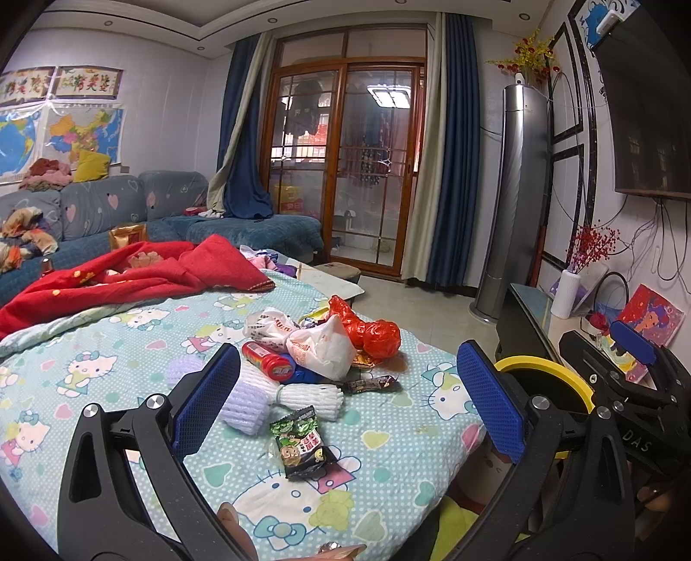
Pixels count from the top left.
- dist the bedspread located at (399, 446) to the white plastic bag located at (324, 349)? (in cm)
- Looks like 13.4 cm.
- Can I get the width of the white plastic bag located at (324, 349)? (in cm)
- Best guess: 6.4 cm.
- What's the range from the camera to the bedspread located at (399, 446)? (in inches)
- Looks like 8.8 in.
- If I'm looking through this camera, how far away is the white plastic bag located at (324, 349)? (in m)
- Maybe 0.286 m.
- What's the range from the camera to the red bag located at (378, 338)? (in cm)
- 34.0 cm.
